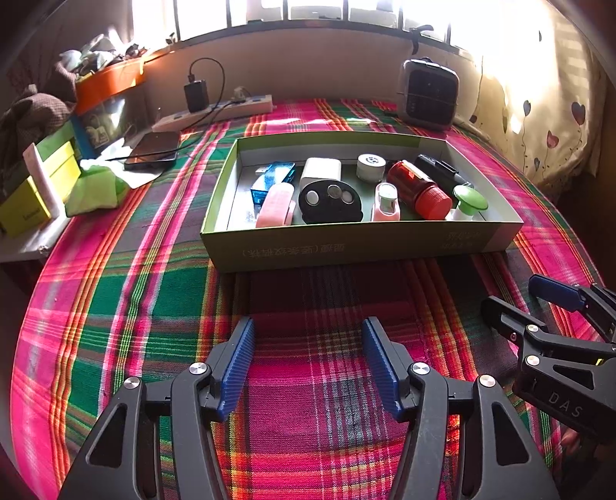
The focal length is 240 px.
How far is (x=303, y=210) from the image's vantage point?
0.523 feet

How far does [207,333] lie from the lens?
12.3cm

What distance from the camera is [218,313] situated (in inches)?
5.16

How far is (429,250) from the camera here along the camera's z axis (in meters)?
0.15

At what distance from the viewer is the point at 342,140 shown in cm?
22.2

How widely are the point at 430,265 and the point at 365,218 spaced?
2.43 inches

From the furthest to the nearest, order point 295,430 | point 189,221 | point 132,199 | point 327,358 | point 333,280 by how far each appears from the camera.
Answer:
point 132,199, point 189,221, point 333,280, point 327,358, point 295,430

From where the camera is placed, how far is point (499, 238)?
0.471ft

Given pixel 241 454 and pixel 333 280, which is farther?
pixel 333 280

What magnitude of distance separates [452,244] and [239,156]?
8.37 inches

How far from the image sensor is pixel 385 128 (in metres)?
0.33

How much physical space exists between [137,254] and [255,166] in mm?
149

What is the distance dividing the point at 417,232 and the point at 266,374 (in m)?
0.12

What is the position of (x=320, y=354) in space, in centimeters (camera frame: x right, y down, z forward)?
(0.7, 4.8, 11.6)

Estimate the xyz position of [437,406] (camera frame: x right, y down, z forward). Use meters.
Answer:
(0.040, 0.044, 0.055)

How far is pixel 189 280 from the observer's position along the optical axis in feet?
0.48

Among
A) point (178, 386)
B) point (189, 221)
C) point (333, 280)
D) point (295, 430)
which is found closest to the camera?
point (178, 386)

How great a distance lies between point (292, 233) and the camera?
4.90 inches

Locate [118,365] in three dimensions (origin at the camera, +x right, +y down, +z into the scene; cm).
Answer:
(-12.0, 6.6, 10.4)

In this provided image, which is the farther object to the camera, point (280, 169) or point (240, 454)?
point (280, 169)

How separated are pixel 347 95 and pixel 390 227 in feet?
1.73

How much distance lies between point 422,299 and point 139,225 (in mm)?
246

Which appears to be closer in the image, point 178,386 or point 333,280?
point 178,386
